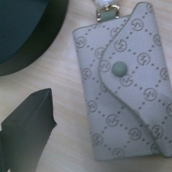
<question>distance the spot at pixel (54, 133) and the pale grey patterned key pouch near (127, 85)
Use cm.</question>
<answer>7.9</answer>
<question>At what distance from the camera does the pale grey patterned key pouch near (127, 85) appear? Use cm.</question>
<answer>11.6</answer>
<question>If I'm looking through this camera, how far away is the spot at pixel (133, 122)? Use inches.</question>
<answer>4.7</answer>
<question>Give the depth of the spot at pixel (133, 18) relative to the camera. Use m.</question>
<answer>0.120</answer>
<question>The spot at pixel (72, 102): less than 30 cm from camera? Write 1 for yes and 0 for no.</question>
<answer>1</answer>
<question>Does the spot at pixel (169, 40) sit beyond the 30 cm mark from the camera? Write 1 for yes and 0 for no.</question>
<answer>0</answer>
